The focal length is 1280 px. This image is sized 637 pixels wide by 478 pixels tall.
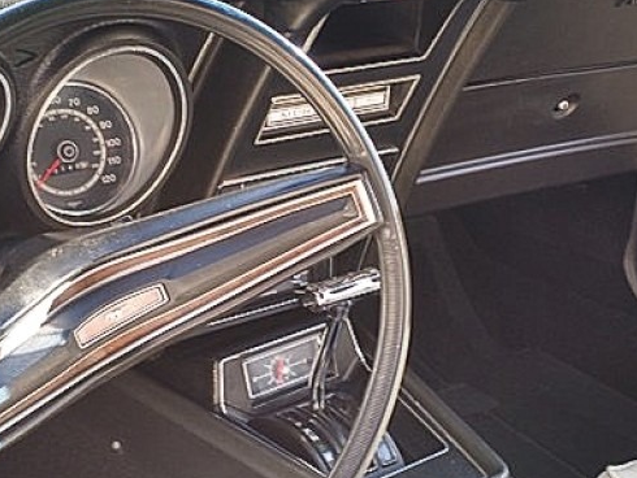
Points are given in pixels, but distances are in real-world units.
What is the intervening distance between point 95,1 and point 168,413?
722mm

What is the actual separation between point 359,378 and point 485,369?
1.36 feet

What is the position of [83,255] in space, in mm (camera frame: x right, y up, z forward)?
(-180, -12, 976)

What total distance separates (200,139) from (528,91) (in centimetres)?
56

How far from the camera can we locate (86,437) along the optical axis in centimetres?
150

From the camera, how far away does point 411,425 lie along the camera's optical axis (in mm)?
1599

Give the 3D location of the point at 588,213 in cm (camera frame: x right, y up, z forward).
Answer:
(44, 4, 212)

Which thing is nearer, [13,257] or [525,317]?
[13,257]

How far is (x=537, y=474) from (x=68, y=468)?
2.09ft

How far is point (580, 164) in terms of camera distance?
1954 millimetres

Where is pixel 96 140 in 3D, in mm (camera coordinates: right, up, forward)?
(-225, 99, 1289)

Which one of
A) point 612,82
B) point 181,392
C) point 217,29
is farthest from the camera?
point 612,82

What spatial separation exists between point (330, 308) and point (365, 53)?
30 centimetres

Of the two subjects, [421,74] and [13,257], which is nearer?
[13,257]

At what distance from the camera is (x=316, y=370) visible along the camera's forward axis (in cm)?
159

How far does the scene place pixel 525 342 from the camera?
6.73 feet

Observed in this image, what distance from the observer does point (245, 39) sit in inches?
38.5

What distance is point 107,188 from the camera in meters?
1.31

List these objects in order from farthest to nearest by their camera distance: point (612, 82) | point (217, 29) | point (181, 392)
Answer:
1. point (612, 82)
2. point (181, 392)
3. point (217, 29)

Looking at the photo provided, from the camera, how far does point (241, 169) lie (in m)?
1.47

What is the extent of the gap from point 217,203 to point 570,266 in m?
1.20

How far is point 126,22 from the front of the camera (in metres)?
1.20
